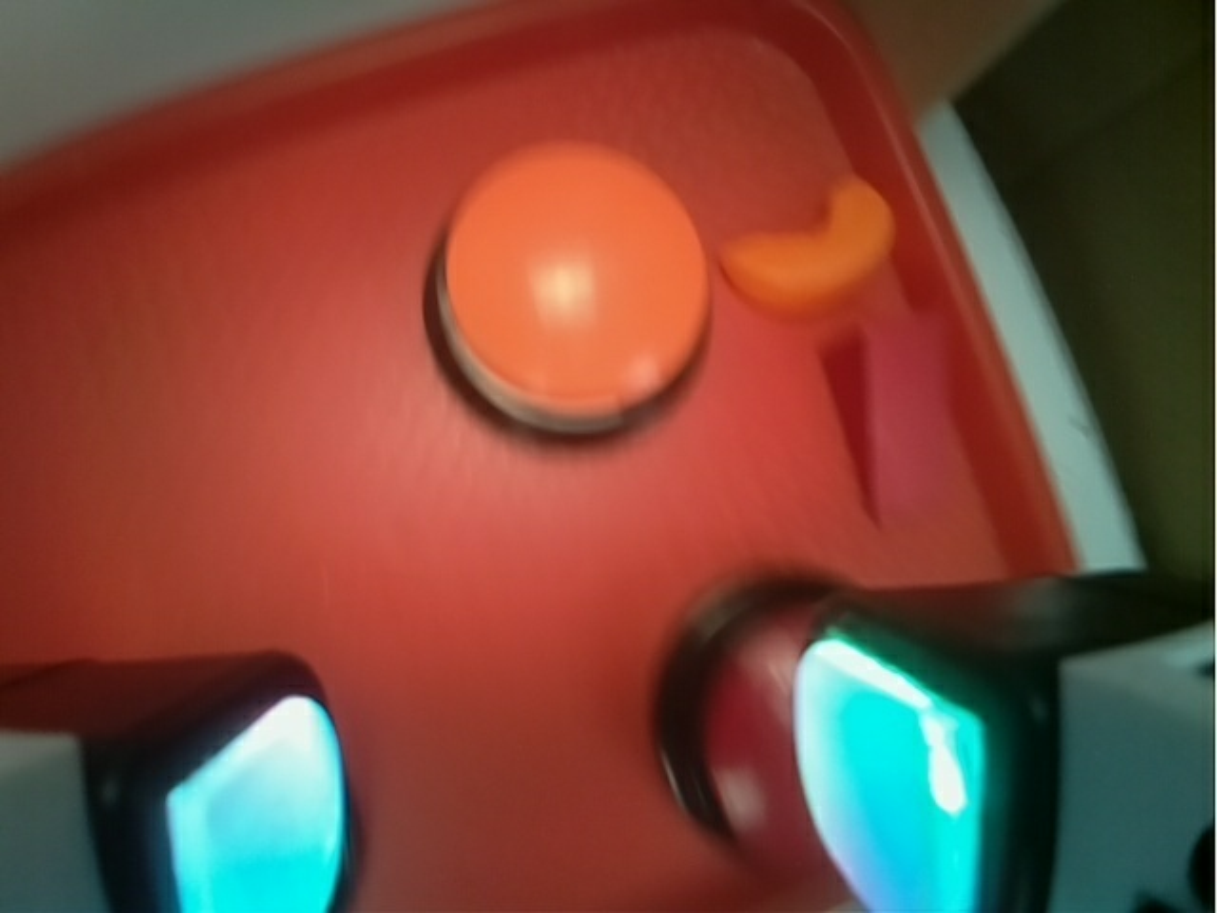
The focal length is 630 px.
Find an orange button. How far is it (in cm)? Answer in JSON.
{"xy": [573, 276], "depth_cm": 16.5}
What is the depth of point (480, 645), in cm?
18.7
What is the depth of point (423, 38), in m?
0.19
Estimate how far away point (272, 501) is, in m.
0.18
